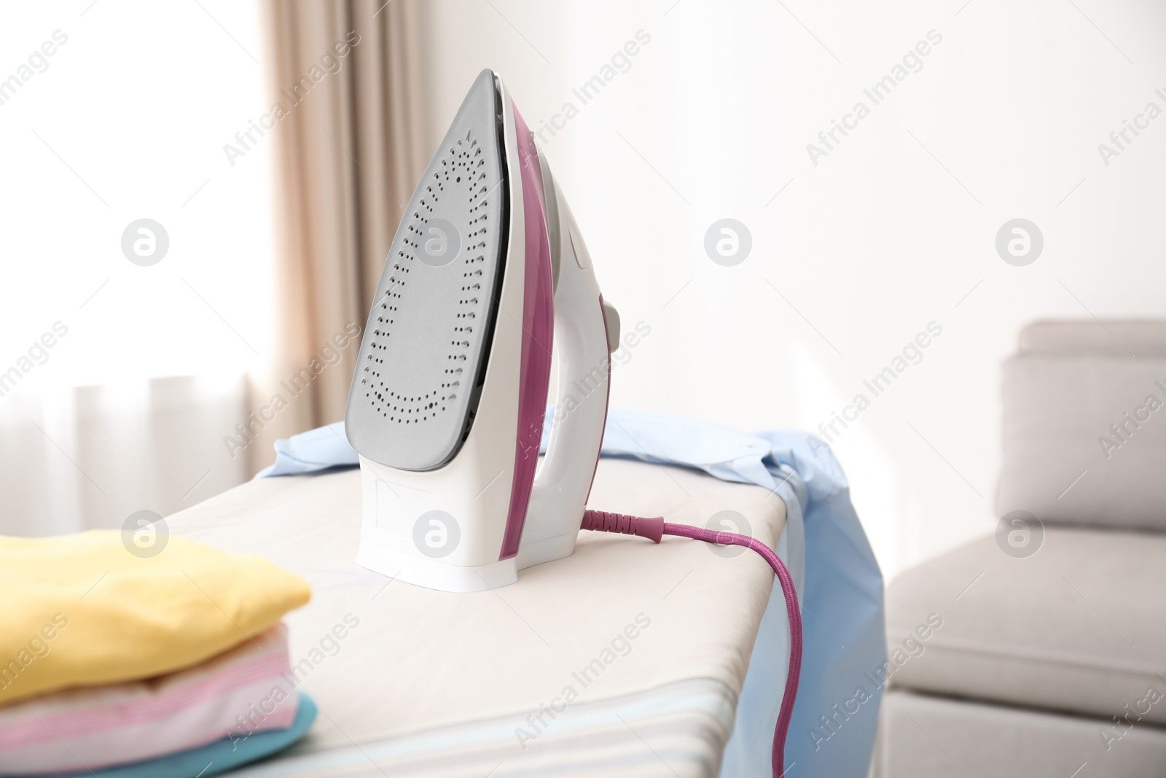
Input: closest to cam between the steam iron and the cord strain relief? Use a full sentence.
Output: Between the steam iron and the cord strain relief, the one closer to the camera is the steam iron.
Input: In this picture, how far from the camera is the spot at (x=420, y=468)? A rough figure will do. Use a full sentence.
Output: The spot at (x=420, y=468) lies at roughly 656 mm from the camera.
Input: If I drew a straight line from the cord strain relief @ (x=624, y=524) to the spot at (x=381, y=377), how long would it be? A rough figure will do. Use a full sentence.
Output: From the cord strain relief @ (x=624, y=524) to the spot at (x=381, y=377) it is 175 mm.
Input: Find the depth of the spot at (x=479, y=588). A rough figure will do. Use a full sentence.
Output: From the look of it, the spot at (x=479, y=588) is 661 mm from the camera.
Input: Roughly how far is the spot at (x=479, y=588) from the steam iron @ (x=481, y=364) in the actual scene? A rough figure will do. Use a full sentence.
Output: Measured point to point, the spot at (x=479, y=588) and the steam iron @ (x=481, y=364) are 119 mm apart.
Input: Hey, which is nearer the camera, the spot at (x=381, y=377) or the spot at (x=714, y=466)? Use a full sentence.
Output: For the spot at (x=381, y=377) versus the spot at (x=714, y=466), closer to the camera is the spot at (x=381, y=377).
